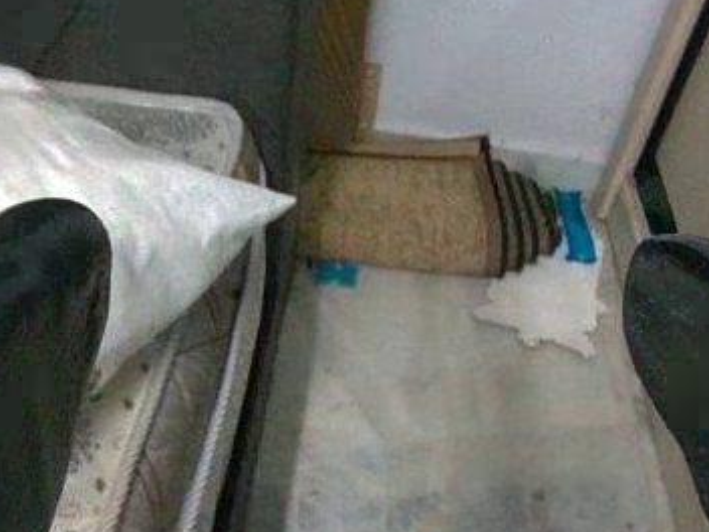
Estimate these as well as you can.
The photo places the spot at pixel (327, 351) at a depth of 103.7 cm.
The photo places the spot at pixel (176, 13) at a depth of 65.6 cm.
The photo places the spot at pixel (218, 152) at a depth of 66.3 cm.
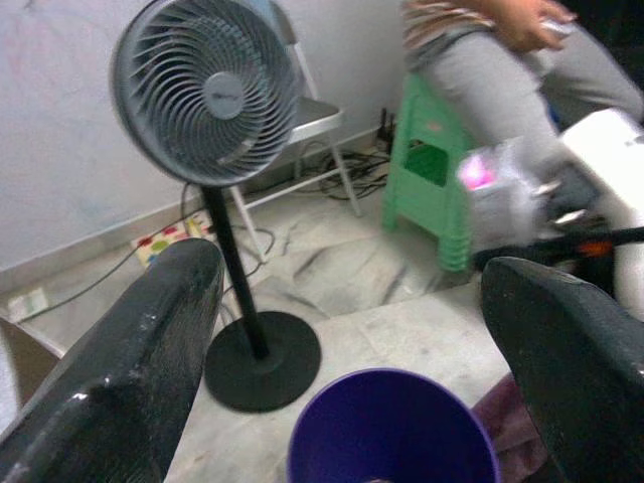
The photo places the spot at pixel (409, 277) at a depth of 118.2 cm.
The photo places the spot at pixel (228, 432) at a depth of 86.8 cm.
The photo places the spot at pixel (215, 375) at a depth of 95.3 cm.
